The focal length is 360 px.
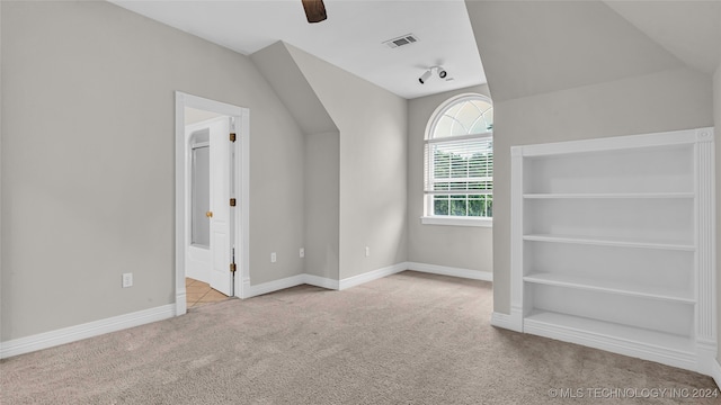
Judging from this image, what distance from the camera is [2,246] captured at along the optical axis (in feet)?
8.05

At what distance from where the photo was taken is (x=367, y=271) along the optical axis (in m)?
4.88

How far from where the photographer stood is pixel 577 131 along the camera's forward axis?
2.79 m

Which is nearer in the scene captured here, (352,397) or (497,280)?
(352,397)

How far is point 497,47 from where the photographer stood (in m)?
2.78

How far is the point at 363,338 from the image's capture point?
290cm

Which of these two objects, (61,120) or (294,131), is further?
(294,131)

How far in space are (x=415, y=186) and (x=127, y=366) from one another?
426 centimetres

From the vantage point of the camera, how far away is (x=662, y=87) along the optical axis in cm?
247

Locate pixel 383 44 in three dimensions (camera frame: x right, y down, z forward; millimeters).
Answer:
(237, -1626, 3693)

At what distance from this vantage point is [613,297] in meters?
2.85

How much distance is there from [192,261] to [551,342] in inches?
172

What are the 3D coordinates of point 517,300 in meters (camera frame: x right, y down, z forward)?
(1.32, 0.83, 3.02)

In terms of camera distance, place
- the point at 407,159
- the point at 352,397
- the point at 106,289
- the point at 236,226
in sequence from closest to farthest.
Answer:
the point at 352,397, the point at 106,289, the point at 236,226, the point at 407,159

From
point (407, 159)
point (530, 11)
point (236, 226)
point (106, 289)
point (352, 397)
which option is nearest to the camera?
point (352, 397)

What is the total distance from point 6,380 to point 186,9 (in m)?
2.92

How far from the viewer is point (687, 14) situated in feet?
6.21

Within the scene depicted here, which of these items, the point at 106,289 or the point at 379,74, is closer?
the point at 106,289

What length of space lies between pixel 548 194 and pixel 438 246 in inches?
97.9

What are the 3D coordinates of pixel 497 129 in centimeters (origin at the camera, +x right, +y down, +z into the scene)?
(120, -64, 315)

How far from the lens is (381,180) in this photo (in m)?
5.14

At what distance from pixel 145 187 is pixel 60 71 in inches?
41.2

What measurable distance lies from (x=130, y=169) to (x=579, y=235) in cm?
383
